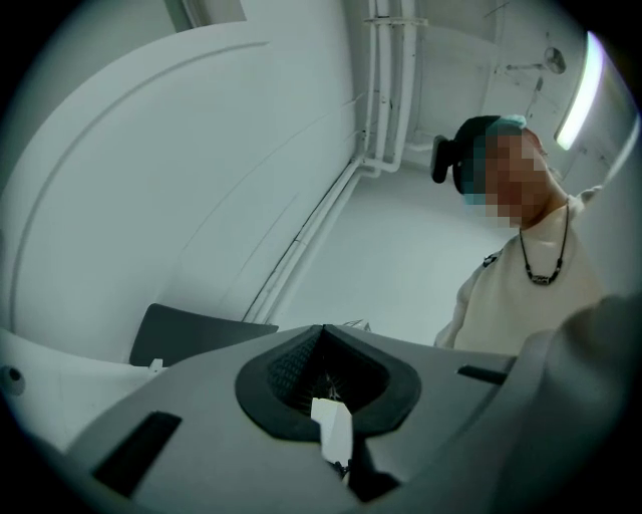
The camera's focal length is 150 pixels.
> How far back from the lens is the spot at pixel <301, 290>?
45.3 inches
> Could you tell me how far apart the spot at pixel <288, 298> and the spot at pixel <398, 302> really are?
32.4 inches
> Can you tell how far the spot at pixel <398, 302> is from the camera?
41.2 inches
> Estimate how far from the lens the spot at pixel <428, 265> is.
44.6 inches
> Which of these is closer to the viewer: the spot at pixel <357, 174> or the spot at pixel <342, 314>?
the spot at pixel <342, 314>
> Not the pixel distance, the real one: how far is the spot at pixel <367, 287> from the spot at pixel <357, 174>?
48.0 inches
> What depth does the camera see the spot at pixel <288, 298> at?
40.6 inches
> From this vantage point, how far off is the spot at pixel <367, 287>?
44.1 inches
